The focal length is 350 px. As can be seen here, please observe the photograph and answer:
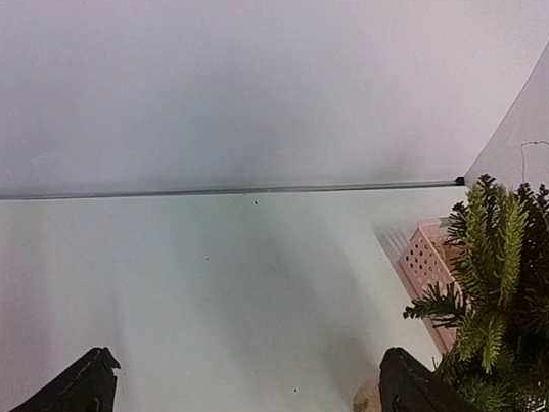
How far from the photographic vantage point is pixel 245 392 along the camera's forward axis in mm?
347

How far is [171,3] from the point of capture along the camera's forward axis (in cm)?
33.1

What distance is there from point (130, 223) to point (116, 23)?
267mm

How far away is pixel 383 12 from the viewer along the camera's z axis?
0.428 meters

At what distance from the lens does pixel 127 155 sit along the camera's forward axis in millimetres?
461

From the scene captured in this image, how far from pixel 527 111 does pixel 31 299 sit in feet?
3.390

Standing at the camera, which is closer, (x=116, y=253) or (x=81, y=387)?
(x=81, y=387)

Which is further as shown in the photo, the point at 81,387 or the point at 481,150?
the point at 481,150

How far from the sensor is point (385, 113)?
1.915 feet

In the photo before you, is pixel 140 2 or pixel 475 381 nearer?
pixel 475 381

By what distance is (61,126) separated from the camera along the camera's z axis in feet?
1.264

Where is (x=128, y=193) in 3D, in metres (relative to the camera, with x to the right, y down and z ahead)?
(-0.228, -0.018, 0.510)

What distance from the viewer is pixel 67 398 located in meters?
0.063

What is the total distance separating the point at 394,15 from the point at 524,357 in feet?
1.510

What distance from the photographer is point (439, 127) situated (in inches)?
26.44

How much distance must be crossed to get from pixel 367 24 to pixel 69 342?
55.7cm

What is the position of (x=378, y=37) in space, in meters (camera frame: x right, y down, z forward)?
(0.158, -0.246, 0.458)

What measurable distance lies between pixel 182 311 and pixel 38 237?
0.220 m

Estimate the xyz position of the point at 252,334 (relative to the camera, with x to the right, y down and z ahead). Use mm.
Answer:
(-26, 155, 400)

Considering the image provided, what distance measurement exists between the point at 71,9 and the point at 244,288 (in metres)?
0.398

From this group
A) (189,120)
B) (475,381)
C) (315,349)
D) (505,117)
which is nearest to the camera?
(475,381)

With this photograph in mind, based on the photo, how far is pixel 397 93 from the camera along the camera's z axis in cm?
55.7

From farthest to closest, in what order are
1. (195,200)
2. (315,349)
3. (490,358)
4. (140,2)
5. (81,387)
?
(195,200) > (315,349) > (140,2) > (490,358) > (81,387)
